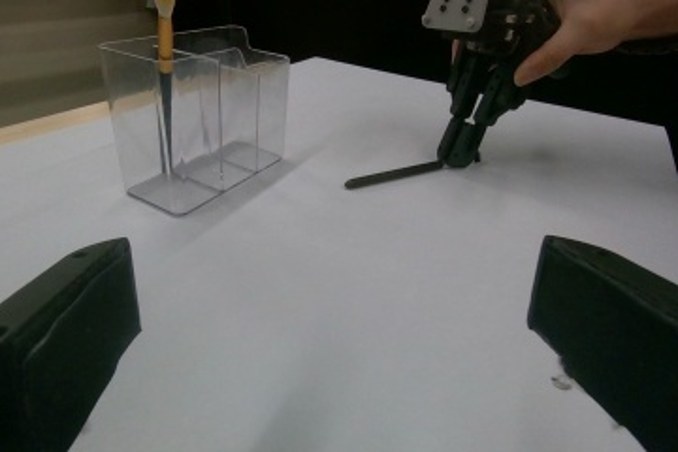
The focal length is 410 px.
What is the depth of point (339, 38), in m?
1.36
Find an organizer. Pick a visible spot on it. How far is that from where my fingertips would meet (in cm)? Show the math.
Where the fingertips would meet: at (327, 253), depth ≈ 11.4 cm
Organizer: at (198, 115), depth ≈ 25.2 cm
Forward = object depth - fingertip depth = 25.2 - 11.4 = 13.8 cm
Right of the fingertips ≈ -6.7 cm
Down from the fingertips ≈ -7.5 cm
Total distance = sqrt(forward^2 + right^2 + down^2) = sqrt(13.8^2 + (-6.7)^2 + (-7.5)^2) = 17.1 cm
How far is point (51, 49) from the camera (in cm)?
140.8
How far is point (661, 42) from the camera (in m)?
0.33
